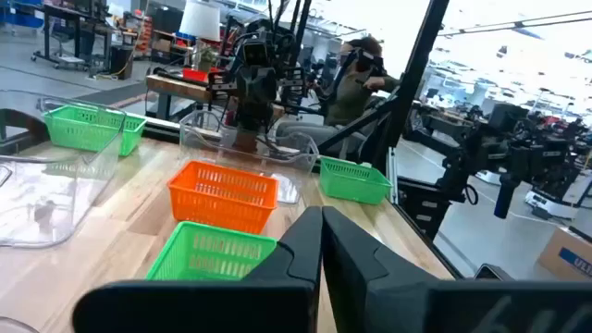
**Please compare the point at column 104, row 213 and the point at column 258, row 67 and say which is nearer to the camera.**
point at column 104, row 213

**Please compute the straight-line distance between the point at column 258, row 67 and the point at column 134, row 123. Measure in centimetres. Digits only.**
29.2

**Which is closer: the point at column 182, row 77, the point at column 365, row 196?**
point at column 365, row 196

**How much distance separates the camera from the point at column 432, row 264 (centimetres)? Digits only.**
49.9

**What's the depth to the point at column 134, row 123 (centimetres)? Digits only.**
63.5

